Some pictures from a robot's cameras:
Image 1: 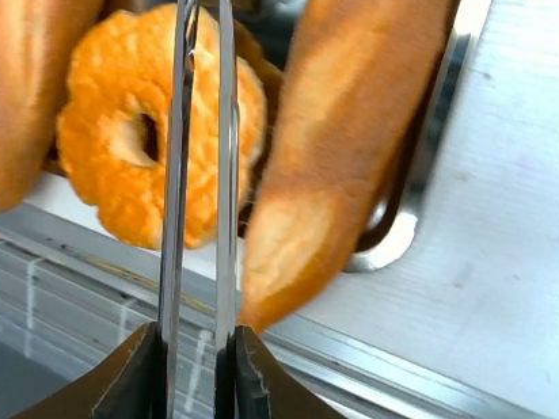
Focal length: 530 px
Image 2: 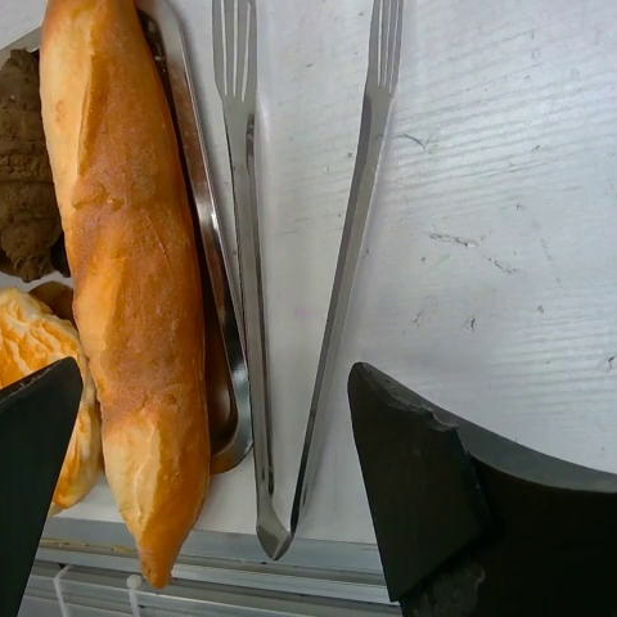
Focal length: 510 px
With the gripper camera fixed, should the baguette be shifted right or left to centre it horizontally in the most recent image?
Right.
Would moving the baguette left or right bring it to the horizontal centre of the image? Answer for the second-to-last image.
Left.
